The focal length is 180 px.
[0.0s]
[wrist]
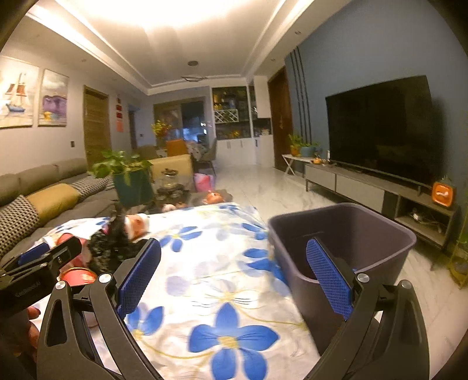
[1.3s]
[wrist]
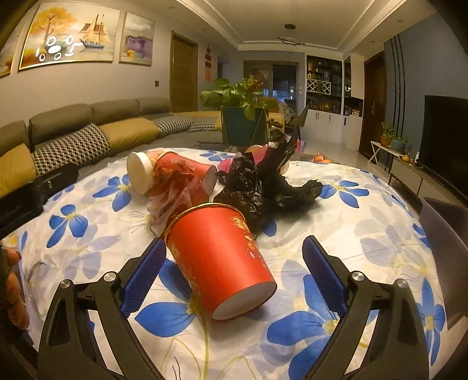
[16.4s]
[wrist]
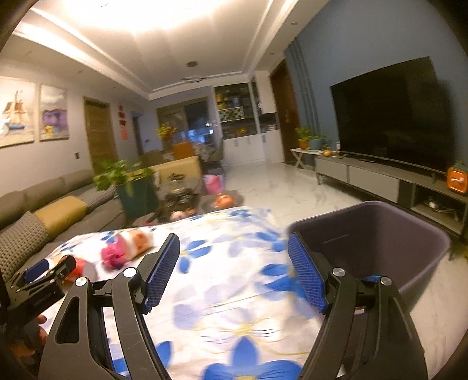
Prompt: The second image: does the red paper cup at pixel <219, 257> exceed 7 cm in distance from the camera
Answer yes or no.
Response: yes

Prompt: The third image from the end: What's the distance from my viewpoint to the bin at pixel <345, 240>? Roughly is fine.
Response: I'd say 37 cm.

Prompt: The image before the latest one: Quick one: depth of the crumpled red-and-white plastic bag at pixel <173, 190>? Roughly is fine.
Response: Looks like 20 cm.

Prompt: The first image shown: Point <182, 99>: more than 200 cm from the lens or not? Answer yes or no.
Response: yes

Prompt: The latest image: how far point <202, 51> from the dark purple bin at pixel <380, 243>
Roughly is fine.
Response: Best guess: 383 cm.

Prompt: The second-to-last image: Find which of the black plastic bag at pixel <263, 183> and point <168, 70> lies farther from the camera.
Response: That's point <168, 70>.

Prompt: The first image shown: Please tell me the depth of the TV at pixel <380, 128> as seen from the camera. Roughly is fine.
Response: 115 cm or so.

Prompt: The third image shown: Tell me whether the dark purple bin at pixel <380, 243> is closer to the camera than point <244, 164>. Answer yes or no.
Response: yes

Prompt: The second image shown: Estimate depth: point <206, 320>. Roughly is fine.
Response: The camera is 11 cm from point <206, 320>.

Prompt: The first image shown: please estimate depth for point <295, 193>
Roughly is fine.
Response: I'd estimate 232 cm.

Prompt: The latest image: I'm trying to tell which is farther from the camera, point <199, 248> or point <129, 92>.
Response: It's point <129, 92>.

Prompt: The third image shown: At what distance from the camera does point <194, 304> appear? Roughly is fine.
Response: 20 cm or so.

